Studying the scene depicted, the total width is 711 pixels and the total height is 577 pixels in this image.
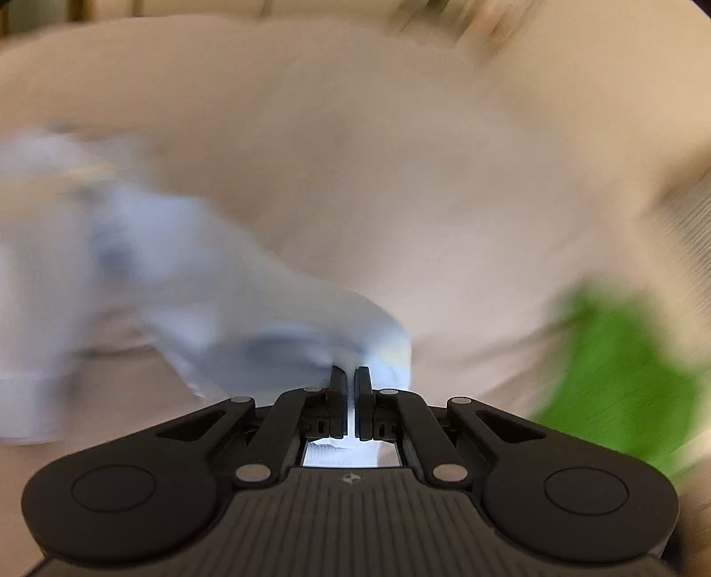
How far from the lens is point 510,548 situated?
0.118 ft

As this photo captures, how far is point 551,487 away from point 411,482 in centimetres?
2.8

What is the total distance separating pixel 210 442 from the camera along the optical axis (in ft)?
0.212

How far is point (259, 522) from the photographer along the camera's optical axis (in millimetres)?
43

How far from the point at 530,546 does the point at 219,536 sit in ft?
0.160

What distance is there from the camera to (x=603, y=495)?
0.134 ft

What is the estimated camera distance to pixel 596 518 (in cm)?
3.6

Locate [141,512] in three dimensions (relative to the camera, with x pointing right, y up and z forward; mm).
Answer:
(-37, -36, 38)

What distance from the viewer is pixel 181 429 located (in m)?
0.072

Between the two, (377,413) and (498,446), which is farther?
(377,413)

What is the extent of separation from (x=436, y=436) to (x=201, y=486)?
0.174ft

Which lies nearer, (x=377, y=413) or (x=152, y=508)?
(x=152, y=508)

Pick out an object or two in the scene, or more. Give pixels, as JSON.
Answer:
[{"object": "green cloth", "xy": [622, 377]}, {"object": "pale blue garment", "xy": [186, 288]}, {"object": "beige sheet", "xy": [377, 177]}]

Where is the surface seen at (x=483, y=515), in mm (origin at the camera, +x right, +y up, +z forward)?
(22, -37, 45)

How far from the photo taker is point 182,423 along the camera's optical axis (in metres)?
0.073

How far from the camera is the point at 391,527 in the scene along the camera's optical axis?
44 mm

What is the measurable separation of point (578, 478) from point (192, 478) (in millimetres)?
76
